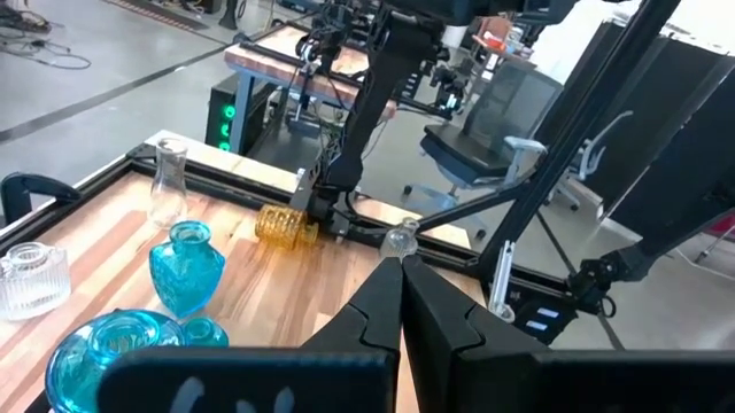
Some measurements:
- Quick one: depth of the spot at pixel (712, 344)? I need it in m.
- 2.55 m
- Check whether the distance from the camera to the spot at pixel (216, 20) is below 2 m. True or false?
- false
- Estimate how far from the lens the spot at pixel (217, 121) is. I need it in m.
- 2.26 m
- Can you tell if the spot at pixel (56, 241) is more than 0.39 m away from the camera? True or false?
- true
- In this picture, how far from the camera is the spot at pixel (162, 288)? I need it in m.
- 0.46 m
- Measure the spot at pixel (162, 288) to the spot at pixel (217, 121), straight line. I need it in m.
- 2.03 m
